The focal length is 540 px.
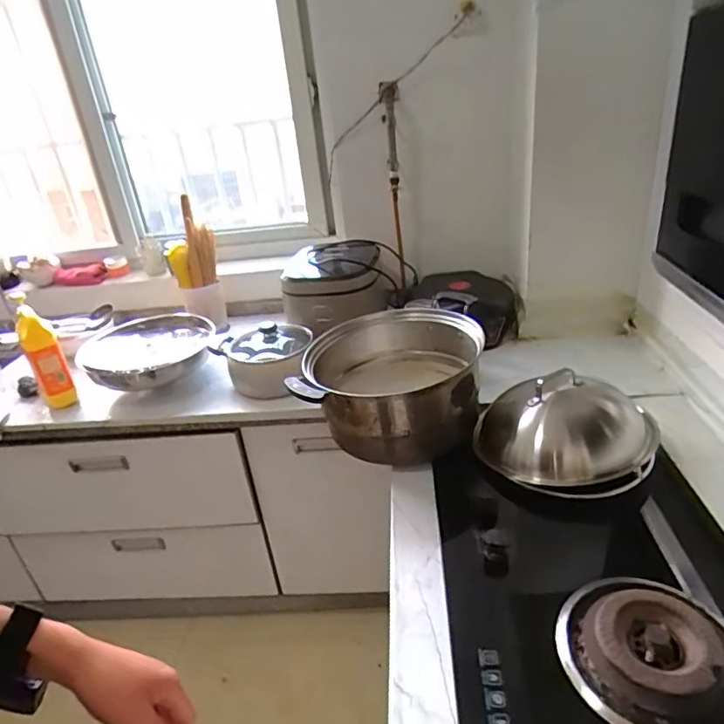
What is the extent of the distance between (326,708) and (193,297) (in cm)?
123.2

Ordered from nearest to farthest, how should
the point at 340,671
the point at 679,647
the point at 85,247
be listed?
the point at 679,647
the point at 340,671
the point at 85,247

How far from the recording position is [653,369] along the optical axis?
1.161 meters

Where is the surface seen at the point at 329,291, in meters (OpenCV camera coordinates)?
(-0.085, -0.183, 1.398)

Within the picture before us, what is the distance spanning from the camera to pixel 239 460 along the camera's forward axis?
1.306 m

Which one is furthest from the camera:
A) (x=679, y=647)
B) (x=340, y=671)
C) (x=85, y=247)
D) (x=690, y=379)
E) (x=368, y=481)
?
(x=85, y=247)

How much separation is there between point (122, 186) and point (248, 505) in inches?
42.30

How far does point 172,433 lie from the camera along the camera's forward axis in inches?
49.90

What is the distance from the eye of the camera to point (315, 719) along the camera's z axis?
4.404 ft

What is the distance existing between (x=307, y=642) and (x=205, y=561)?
1.238ft

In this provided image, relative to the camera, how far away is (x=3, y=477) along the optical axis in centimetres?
134.9

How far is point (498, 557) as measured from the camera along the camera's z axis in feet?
2.505

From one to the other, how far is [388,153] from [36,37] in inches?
39.72

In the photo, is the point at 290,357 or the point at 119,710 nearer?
the point at 119,710

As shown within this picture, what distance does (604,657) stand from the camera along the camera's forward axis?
1.984 ft

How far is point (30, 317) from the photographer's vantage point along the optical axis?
122.9 cm

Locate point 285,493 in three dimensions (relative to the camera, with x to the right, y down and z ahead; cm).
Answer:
(-19.2, 33.0, 134.6)

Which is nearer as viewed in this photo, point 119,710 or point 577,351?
point 119,710

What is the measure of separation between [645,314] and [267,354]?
94.3cm

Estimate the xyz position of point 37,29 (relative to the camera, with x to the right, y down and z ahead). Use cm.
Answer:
(-87.8, -89.9, 144.6)

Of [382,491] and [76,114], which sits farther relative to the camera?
[76,114]

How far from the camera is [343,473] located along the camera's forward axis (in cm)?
128.4

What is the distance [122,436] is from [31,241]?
86.8 centimetres
